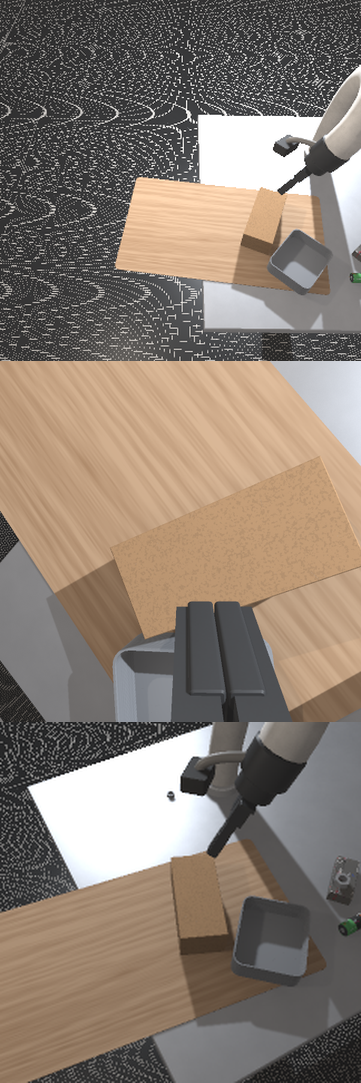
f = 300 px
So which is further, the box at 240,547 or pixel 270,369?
pixel 270,369
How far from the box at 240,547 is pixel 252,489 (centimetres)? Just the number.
4.3
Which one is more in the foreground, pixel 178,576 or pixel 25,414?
pixel 178,576
